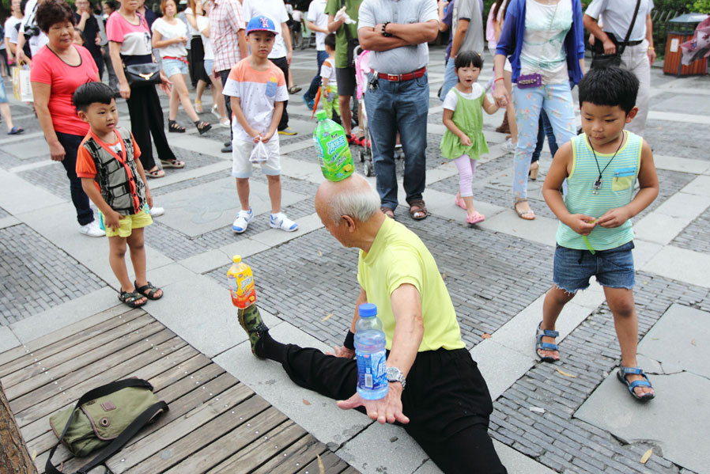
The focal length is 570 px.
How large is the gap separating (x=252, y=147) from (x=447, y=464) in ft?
11.6

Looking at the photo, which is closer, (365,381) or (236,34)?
(365,381)

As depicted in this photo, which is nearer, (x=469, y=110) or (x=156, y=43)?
(x=469, y=110)

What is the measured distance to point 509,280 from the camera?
416 cm

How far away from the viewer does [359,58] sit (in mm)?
6795

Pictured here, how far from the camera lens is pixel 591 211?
9.37 feet

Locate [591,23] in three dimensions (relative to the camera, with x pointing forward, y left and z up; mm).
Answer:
(5967, -2493, 2247)

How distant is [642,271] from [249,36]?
3.62 meters

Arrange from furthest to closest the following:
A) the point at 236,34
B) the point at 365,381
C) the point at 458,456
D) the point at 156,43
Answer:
1. the point at 156,43
2. the point at 236,34
3. the point at 458,456
4. the point at 365,381

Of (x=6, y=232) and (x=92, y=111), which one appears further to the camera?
(x=6, y=232)

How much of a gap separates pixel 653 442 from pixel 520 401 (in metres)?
0.61

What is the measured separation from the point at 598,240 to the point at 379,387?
157cm

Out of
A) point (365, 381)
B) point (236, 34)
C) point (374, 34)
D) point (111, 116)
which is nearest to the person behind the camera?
point (365, 381)

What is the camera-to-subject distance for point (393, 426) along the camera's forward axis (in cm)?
280

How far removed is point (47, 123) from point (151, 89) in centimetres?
236

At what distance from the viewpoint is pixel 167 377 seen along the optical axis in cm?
320

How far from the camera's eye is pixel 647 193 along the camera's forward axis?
2.77 metres

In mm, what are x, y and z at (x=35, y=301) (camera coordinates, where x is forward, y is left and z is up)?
(4196, 2360, -474)

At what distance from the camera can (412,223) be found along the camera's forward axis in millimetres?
5301

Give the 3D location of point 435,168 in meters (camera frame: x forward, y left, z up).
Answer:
(6.91, -0.98, 0.84)

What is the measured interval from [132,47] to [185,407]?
17.4 ft

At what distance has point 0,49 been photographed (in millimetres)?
17809

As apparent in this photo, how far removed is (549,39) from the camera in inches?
190
